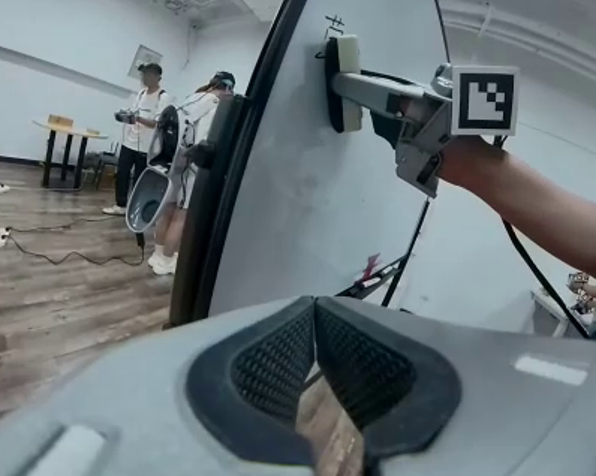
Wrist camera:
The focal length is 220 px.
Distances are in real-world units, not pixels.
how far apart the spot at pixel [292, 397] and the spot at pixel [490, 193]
Around 269 millimeters, point to point.
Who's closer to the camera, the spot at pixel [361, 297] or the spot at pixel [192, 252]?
Should be the spot at pixel [192, 252].
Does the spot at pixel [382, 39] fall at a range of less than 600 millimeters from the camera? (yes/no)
Yes
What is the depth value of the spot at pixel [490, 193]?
The depth is 202 millimeters.
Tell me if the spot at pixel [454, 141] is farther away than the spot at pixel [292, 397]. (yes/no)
Yes
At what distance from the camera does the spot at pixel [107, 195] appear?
I'd estimate 2481 millimeters.
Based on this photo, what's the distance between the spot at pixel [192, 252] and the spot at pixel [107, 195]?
3329 millimeters or so.
